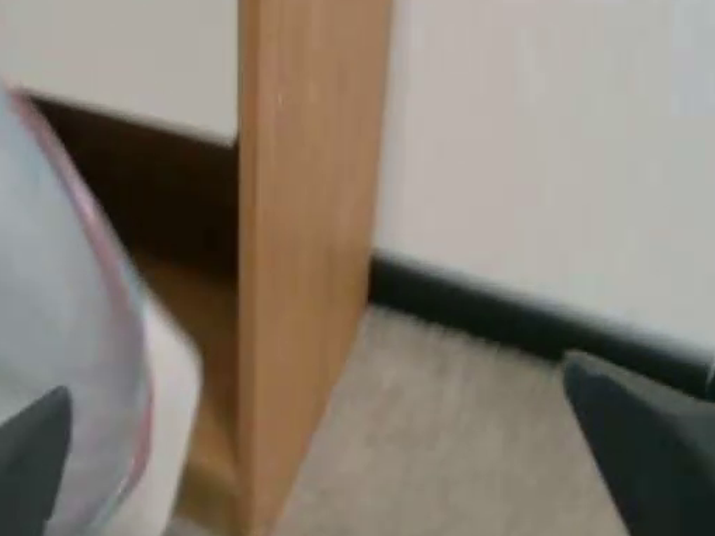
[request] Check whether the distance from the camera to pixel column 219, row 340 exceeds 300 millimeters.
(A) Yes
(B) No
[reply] (A) Yes
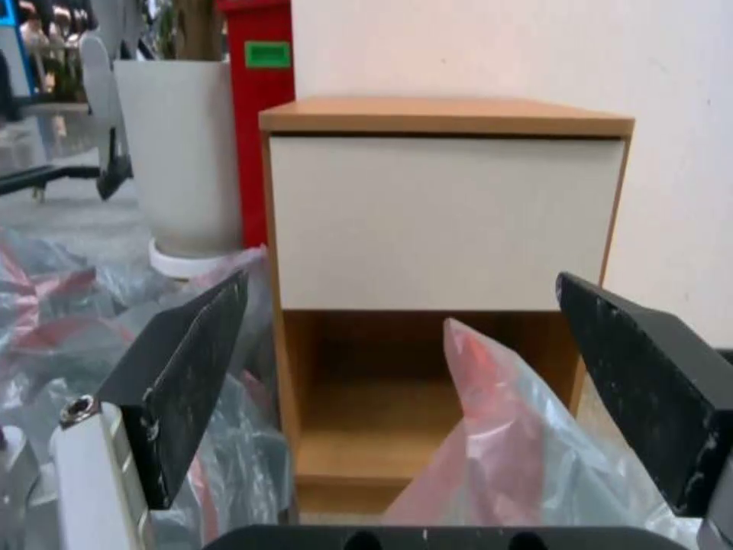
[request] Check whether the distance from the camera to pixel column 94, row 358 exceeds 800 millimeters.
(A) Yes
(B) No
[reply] (B) No
